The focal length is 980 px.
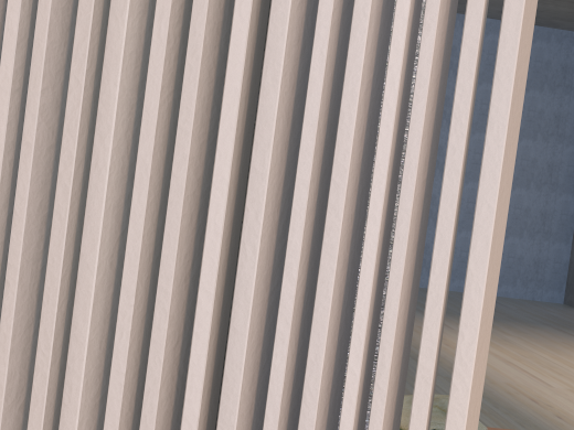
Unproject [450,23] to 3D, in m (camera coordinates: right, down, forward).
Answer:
(0.13, -0.15, 0.78)

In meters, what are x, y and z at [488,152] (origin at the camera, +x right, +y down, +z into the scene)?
(0.16, -0.05, 0.76)

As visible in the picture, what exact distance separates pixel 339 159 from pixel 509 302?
9122 mm

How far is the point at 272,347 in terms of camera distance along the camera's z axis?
0.78m

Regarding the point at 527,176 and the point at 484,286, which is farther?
the point at 527,176

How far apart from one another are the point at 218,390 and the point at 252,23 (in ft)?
0.95

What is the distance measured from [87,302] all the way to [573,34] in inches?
390

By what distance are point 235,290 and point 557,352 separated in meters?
6.40

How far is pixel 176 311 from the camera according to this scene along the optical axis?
74cm

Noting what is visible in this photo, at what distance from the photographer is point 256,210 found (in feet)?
2.40

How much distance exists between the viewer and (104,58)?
2.33 feet

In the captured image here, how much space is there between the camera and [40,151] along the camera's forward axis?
0.71 m

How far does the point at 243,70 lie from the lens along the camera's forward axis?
0.72 m

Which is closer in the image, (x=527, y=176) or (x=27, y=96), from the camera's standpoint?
(x=27, y=96)

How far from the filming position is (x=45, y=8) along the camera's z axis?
0.70 meters

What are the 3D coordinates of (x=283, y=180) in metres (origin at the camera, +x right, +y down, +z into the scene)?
(0.00, -0.03, 0.76)

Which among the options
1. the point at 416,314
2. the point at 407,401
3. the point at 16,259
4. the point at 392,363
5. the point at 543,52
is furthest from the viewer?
the point at 543,52

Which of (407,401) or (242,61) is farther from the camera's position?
(407,401)

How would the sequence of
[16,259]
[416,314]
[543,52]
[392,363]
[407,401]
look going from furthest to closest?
[543,52], [416,314], [407,401], [392,363], [16,259]

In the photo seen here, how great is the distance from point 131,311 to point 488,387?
186 inches

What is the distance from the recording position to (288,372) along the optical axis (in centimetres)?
75

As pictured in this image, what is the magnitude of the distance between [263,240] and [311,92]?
0.12 metres

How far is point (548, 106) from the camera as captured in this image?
32.7 ft
